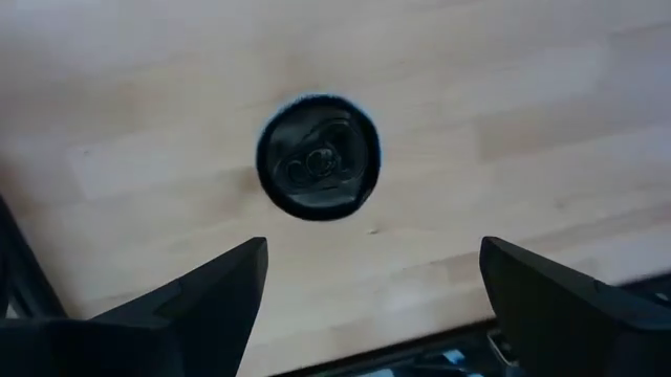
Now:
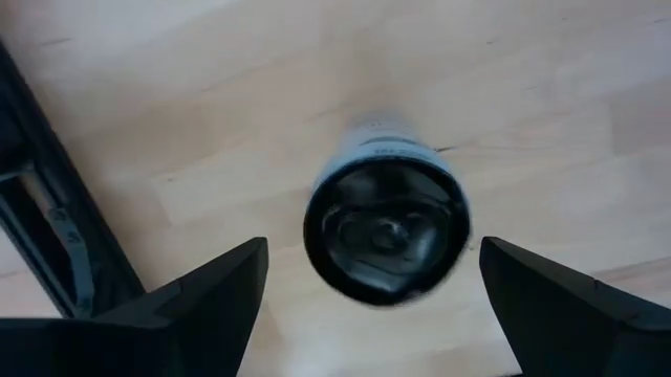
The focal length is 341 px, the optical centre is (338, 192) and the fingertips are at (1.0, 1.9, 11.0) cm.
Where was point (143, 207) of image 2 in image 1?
[50, 180]
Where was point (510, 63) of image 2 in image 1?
[410, 83]
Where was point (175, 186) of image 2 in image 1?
[90, 161]
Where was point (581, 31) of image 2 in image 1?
[461, 67]
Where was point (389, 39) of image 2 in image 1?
[316, 49]
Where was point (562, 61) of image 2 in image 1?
[448, 87]
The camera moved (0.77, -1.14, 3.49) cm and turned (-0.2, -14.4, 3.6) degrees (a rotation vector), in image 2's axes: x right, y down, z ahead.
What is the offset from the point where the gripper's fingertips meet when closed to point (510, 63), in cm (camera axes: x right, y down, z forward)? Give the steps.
In image 1: (410, 83)
Lens distortion: small, but the point shifts too little to triangulate reliably
Depth ≈ 22.7 cm
Right of the camera ≈ 11.6 cm
Down from the camera ≈ -8.7 cm
Offset = (right, down, depth) − fingertips = (11.6, -8.7, 22.7) − (1.0, 1.9, 11.0) = (10.6, -10.6, 11.7) cm
Between the fingers? no
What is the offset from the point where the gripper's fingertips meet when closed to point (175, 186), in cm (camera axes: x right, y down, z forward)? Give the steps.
In image 1: (90, 161)
Lens distortion: small
Corrected for the turn = (90, 161) rotated by (0.2, 14.4, -3.6) degrees = (201, 175)
Parallax in x = 201 − 175 = 26 px
Pixels from centre = 201 − 338 = -137 px
Depth = (focal length × move right − pixels from centre × move ahead) / parallax = (341 × 0.77 − (-137) × 3.49) / 26 = (262.57 − (-478.13)) / 26 = 740.7 / 26 = 28.5 cm
Right of the camera = (x − centre x) × depth / focal length = (175 − 338) × 28.5 / 341 = -13.6 cm
Down from the camera = (y − centre y) × depth / focal length = (186 − 192) × 28.5 / 341 = -0.5 cm
Offset = (right, down, depth) − fingertips = (-13.6, -0.5, 28.5) − (1.0, 1.9, 11.0) = (-14.6, -2.4, 17.5) cm
Between the fingers? no
